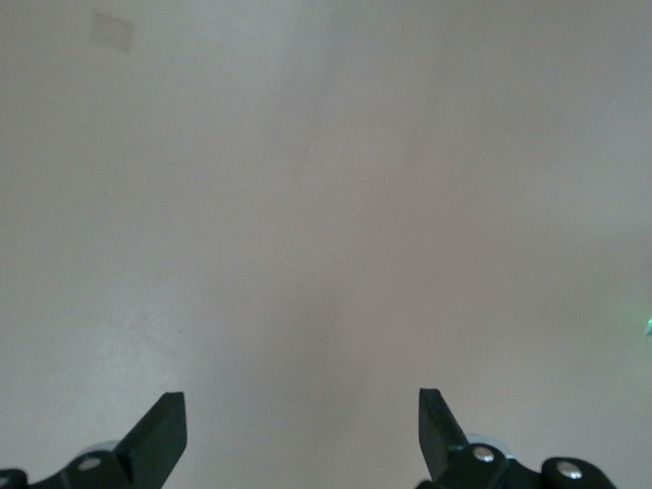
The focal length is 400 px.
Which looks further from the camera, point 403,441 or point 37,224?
point 403,441

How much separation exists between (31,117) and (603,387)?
0.653m

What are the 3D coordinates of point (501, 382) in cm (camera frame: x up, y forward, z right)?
(-15.2, 44.6, 19.6)

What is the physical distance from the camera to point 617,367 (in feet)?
1.567

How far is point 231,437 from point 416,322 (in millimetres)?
219

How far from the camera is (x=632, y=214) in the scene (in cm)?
43.7

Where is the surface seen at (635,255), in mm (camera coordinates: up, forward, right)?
(-7, 449, 351)

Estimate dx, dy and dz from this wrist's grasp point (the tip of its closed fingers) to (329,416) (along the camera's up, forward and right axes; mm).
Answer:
(-111, 244, 11)

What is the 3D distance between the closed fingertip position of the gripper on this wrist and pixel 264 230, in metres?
0.214

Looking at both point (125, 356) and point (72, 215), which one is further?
point (125, 356)

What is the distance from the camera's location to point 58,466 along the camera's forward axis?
0.361 meters

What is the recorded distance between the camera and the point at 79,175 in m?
0.318

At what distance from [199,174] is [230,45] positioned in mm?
109

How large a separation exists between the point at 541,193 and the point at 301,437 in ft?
1.168

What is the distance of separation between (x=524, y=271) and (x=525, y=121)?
0.155 m

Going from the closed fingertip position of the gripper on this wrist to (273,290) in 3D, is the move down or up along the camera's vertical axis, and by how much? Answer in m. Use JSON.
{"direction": "up", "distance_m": 0.023}

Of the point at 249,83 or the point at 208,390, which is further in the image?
the point at 208,390

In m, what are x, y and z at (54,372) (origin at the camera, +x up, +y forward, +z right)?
(-0.109, 0.344, -0.242)

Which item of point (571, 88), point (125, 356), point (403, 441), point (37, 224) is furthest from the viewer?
point (403, 441)

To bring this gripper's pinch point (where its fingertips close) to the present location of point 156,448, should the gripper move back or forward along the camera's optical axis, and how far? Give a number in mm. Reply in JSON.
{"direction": "back", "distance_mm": 40}

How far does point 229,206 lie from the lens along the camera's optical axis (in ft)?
1.139

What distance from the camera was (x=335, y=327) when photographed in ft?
1.281

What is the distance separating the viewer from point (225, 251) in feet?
1.162

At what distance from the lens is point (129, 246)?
337mm

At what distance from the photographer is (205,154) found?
0.335m

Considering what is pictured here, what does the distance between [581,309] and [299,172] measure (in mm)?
357

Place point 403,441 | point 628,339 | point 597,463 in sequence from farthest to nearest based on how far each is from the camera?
1. point 597,463
2. point 628,339
3. point 403,441
